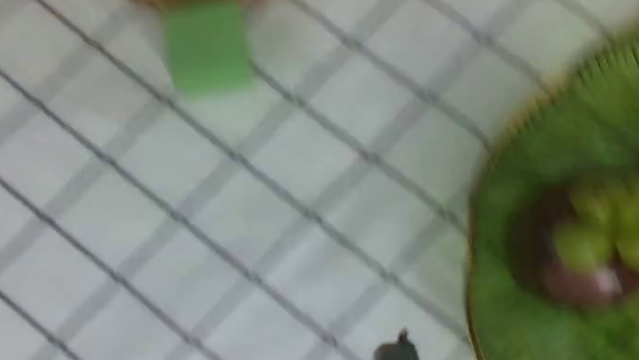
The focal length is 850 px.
Camera-to-spot at pixel (458, 3) range? (Unit: centimetres) approx. 42.0 centimeters
Camera-to-spot at pixel (85, 0) range? (Unit: centimetres) approx. 45.2 centimeters
Camera-to-spot at pixel (225, 351) range? (Unit: centimetres) approx. 39.1 centimeters
Camera-to-spot at pixel (384, 5) range? (Unit: centimetres) approx. 42.4 centimeters
Camera-to-spot at pixel (188, 41) range? (Unit: centimetres) approx. 39.2 centimeters
Camera-to-spot at pixel (437, 27) range? (Unit: centimetres) approx. 42.0 centimeters
